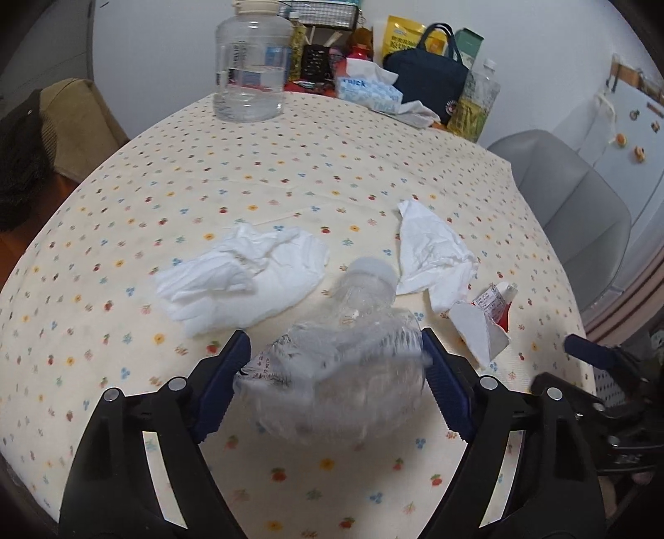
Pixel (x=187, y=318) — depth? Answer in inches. It's about 5 in away.
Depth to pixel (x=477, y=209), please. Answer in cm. It's about 29 cm away.
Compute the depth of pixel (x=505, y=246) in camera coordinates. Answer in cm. Roughly 25 cm.
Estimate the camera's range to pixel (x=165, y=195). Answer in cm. About 20 cm from the camera.
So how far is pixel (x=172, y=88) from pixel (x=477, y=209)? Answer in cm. 128 cm
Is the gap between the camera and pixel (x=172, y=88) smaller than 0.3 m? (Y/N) N
